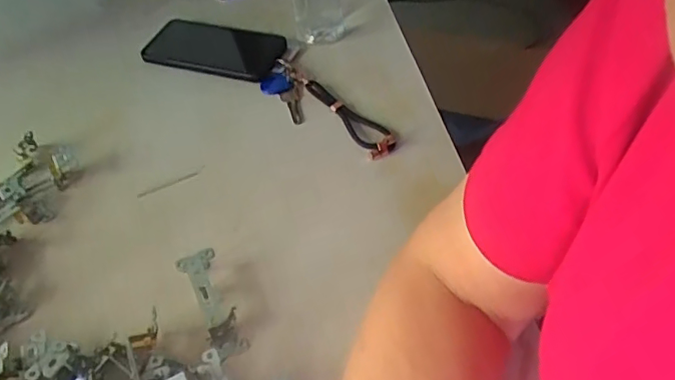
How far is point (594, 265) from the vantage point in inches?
10.65

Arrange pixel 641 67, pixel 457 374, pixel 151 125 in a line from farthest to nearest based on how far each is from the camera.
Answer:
pixel 151 125, pixel 457 374, pixel 641 67

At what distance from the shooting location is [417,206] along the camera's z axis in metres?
0.530

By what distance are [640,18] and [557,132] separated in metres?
0.066

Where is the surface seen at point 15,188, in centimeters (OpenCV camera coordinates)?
(-30.0, -0.1, 53.3)

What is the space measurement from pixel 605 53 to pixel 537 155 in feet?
0.216

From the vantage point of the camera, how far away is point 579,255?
282mm

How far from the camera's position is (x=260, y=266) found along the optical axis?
0.490 meters

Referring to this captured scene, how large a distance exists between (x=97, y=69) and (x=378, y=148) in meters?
0.396

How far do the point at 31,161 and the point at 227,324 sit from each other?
0.288 metres

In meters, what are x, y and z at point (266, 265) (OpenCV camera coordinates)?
(-0.061, 0.065, 0.493)

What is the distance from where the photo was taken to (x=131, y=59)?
2.228 feet

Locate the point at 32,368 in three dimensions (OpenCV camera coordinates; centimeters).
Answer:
(-21.6, 12.7, 40.5)

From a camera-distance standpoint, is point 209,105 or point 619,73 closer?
point 619,73

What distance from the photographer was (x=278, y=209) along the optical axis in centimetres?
51.4

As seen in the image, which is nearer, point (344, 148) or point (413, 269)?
point (413, 269)

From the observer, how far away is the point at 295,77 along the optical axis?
25.25 inches

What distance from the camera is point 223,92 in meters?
0.691

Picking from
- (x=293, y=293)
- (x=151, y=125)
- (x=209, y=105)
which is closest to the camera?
(x=293, y=293)

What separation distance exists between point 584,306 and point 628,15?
13.4 centimetres

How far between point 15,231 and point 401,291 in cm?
36.7

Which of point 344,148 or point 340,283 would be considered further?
point 344,148

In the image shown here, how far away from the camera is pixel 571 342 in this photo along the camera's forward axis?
0.922 feet
